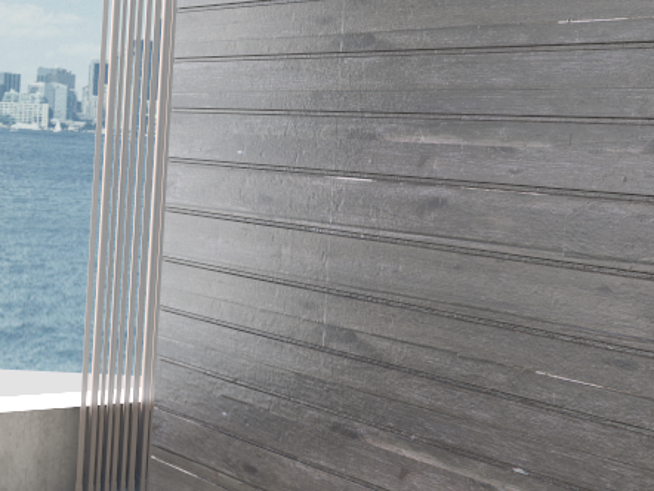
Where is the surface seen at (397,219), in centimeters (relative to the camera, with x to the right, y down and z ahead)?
(14, -5, 267)

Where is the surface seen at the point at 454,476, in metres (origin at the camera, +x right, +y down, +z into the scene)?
(0.24, 0.43, 2.56)

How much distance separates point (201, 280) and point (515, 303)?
3.23 ft

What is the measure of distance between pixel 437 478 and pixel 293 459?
441 millimetres

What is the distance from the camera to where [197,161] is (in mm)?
3214

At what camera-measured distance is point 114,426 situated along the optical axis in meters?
3.83

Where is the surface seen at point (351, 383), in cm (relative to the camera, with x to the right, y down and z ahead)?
(5, 29, 278)

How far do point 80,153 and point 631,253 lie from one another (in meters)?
30.4

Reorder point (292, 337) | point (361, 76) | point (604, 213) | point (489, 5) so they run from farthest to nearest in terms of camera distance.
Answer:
1. point (292, 337)
2. point (361, 76)
3. point (489, 5)
4. point (604, 213)

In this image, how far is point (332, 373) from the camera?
9.26ft

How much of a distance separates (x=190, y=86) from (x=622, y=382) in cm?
141

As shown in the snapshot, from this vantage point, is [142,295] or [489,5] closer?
[489,5]

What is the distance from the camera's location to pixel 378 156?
107 inches

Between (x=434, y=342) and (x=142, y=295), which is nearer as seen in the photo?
(x=434, y=342)

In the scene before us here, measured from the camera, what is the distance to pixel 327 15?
2.83 metres

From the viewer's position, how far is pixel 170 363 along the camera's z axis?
330cm

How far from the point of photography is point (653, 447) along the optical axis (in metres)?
2.22

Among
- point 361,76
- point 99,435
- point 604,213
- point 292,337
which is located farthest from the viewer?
point 99,435

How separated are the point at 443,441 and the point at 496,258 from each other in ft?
1.23

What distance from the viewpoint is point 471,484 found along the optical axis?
2526mm

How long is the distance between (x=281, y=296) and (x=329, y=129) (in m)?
0.40

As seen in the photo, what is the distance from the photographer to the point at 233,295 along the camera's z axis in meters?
3.09
